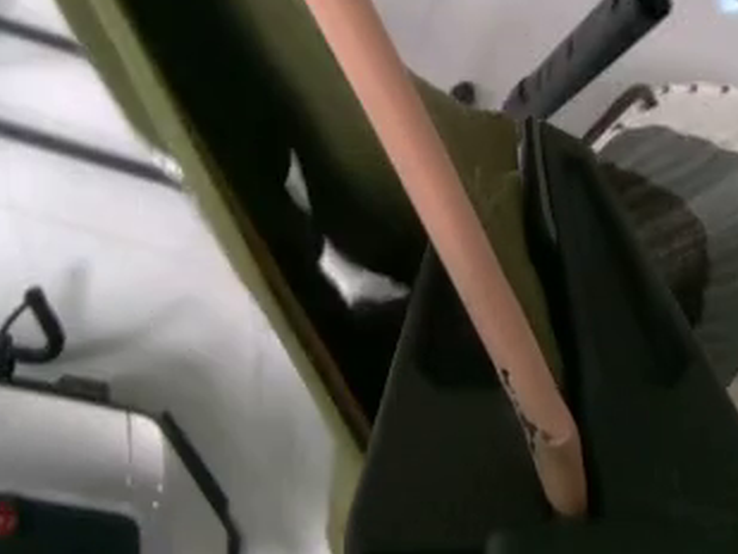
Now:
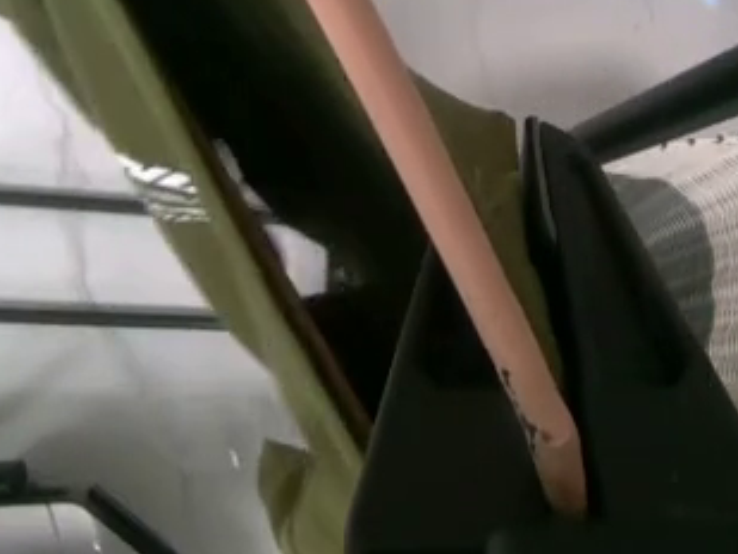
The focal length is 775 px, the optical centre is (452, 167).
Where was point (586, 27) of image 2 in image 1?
[697, 43]
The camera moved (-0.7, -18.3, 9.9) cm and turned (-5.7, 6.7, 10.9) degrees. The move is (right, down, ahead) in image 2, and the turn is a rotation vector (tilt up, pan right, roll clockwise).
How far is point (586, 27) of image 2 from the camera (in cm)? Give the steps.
Same point in image 1: (697, 43)
Lens distortion: small
Corrected for the turn = (697, 43) rotated by (5.7, -6.7, -10.9) degrees = (571, -68)
Shift in y = -68 − 27 = -95 px
Pixels from centre = -68 − 167 = -235 px
Depth = (focal length × move down − pixels from centre × move ahead) ÷ shift = (775 × (-18.3) − (-235) × 9.9) ÷ (-95) = (-14182.5 − (-2326.5)) ÷ (-95) = -11856 ÷ (-95) = 124.8 cm
